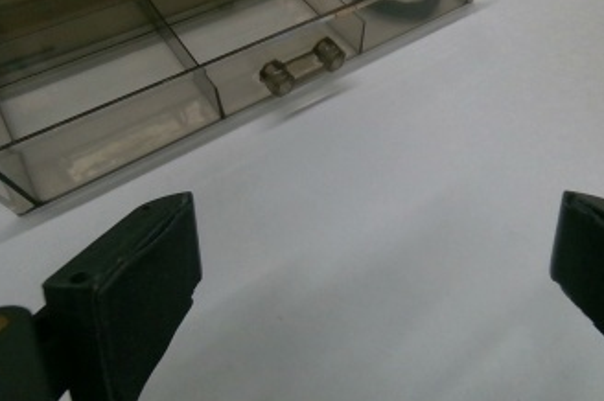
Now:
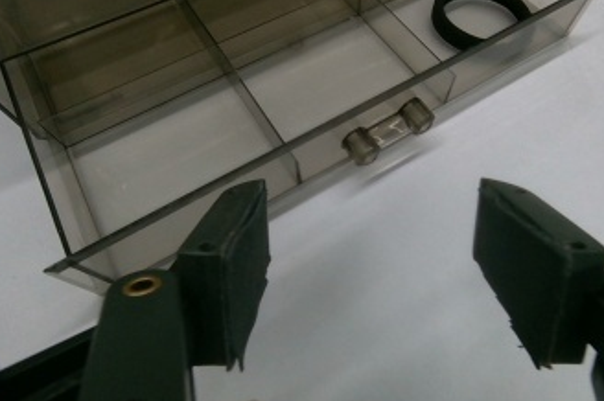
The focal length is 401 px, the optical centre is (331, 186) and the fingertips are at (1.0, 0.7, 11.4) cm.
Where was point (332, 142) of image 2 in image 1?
[252, 78]
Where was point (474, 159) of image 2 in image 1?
[386, 96]
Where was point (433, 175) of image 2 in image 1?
[349, 110]
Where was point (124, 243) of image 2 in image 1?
[35, 145]
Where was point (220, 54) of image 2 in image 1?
[150, 7]
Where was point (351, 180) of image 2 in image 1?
[272, 114]
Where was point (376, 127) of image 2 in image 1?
[292, 63]
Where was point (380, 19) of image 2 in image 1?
out of view
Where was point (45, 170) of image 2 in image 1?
out of view
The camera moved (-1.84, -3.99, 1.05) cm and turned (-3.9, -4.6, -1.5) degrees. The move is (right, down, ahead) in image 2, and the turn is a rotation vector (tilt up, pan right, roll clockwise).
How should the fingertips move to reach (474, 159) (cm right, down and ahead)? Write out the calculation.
Match in image 1: (386, 96)
Lens distortion: small
With the camera's turn undone = (386, 96) rotated by (3.9, 4.6, 1.5) degrees = (423, 67)
Shift in y = 67 - 159 = -92 px
Pixels from centre = 67 - 186 = -119 px
Depth = (focal length × move down - pixels from centre × move ahead) / shift = (401 × (-3.99) - (-119) × 1.05) / (-92) = (-1599.99 - (-124.95)) / (-92) = -1475.04 / (-92) = 16.0 cm
Right of the camera = (x - centre x) × depth / focal length = (474 - 331) × 16.0 / 401 = 5.7 cm
Down from the camera = (y - centre y) × depth / focal length = (159 - 186) × 16.0 / 401 = -1.1 cm
From the fingertips = (right, down, depth) - fingertips = (5.7, -1.1, 16.0) - (1.0, 0.7, 11.4) = (4.7, -1.8, 4.6) cm
Between the fingers? no
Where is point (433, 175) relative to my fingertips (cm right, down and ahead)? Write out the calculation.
Match in image 1: (349, 110)
Lens distortion: small
With the camera's turn undone = (349, 110) rotated by (3.9, 4.6, 1.5) degrees = (384, 82)
Shift in y = 82 - 175 = -93 px
Pixels from centre = 82 - 186 = -104 px
Depth = (focal length × move down - pixels from centre × move ahead) / shift = (401 × (-3.99) - (-104) × 1.05) / (-93) = (-1599.99 - (-109.2)) / (-93) = -1490.79 / (-93) = 16.0 cm
Right of the camera = (x - centre x) × depth / focal length = (433 - 331) × 16.0 / 401 = 4.1 cm
Down from the camera = (y - centre y) × depth / focal length = (175 - 186) × 16.0 / 401 = -0.4 cm
From the fingertips = (right, down, depth) - fingertips = (4.1, -0.4, 16.0) - (1.0, 0.7, 11.4) = (3.1, -1.1, 4.6) cm
Between the fingers? no
